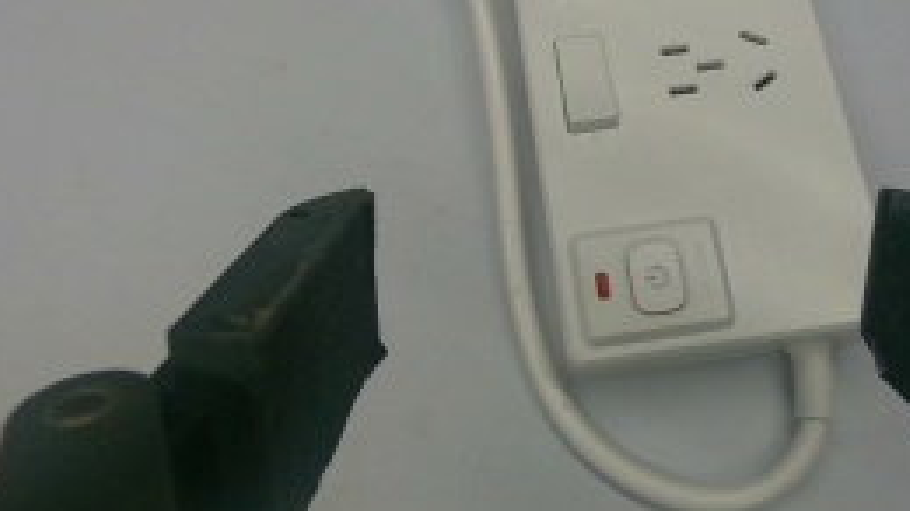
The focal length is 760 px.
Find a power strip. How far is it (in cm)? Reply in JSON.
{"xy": [698, 176], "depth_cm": 20.2}
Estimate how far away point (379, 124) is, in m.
0.237
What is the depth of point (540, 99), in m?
0.211
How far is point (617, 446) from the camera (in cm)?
20.0
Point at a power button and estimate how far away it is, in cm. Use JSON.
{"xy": [659, 285], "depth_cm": 19.0}
